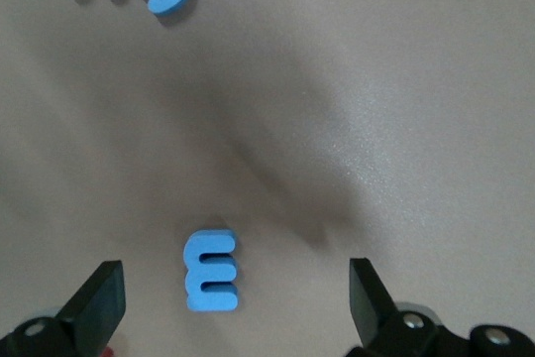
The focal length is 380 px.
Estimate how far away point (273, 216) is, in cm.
18.3
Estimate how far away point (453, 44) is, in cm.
17.4
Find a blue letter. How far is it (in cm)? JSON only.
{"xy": [211, 289], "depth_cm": 18.3}
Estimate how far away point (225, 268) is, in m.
0.179
